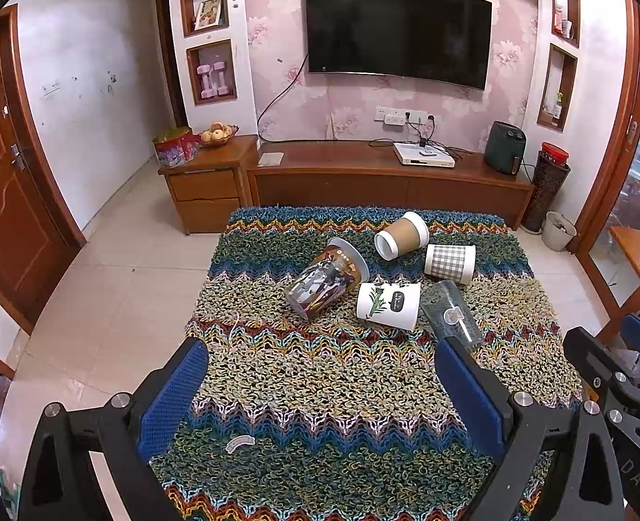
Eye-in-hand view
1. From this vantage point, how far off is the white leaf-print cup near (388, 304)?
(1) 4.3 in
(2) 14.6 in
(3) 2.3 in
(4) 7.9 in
2
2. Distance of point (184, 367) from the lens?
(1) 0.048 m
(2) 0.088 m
2
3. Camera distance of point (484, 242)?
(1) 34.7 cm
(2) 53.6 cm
2
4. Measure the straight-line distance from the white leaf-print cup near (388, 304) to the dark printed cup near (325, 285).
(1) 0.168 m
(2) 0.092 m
2
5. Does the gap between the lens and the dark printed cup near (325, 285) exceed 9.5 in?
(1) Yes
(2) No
1
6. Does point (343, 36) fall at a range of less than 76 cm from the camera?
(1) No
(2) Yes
1
